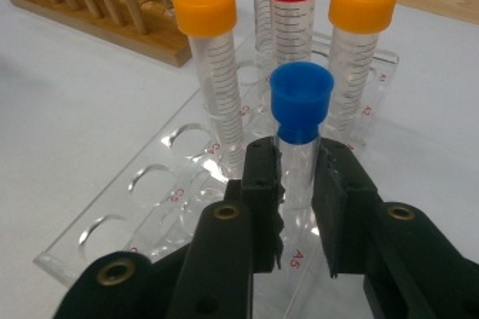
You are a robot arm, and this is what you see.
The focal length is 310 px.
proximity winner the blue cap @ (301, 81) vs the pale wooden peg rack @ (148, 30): the blue cap
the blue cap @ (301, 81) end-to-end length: 0.7in
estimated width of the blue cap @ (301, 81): 0.5in
